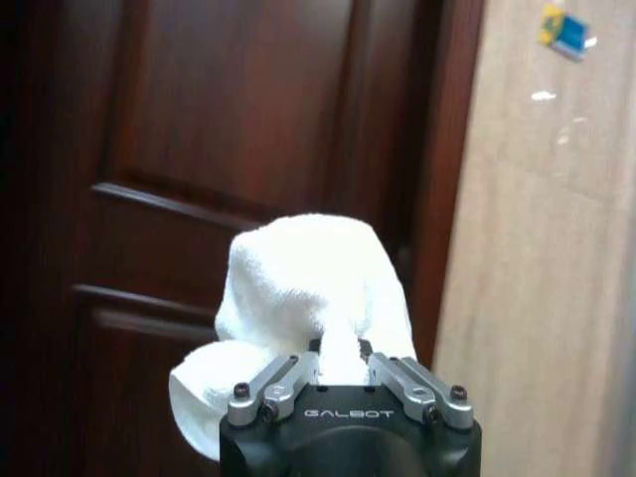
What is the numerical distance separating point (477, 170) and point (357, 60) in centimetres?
29.4

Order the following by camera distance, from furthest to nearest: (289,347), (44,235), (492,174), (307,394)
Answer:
(492,174) → (44,235) → (289,347) → (307,394)

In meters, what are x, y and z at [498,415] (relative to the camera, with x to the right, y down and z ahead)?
(0.376, 0.274, 0.681)

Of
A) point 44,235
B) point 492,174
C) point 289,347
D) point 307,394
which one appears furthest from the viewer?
point 492,174

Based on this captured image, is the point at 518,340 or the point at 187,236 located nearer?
the point at 187,236

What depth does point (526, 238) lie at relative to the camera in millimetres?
678

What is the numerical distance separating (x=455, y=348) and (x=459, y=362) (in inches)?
0.97

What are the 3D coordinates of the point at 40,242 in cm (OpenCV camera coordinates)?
(-47.7, 0.0, 55.3)

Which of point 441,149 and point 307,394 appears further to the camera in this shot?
point 441,149

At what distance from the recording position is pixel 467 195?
63.9cm

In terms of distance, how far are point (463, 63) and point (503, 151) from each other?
0.16 metres

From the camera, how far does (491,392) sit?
67.3 centimetres

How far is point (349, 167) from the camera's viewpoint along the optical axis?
67.5 cm

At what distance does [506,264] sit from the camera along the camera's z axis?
2.192 feet

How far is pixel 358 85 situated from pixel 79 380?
2.184 feet

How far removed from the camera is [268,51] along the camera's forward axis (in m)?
0.63

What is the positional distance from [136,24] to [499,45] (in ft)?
2.26

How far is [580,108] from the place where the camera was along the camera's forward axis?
27.72 inches

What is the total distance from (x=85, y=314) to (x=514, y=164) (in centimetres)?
84.9

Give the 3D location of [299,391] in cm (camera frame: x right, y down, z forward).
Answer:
(-1.0, 5.2, 15.3)

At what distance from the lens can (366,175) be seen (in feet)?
2.24

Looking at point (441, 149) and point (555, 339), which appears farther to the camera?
point (555, 339)

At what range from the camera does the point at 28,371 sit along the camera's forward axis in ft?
1.83
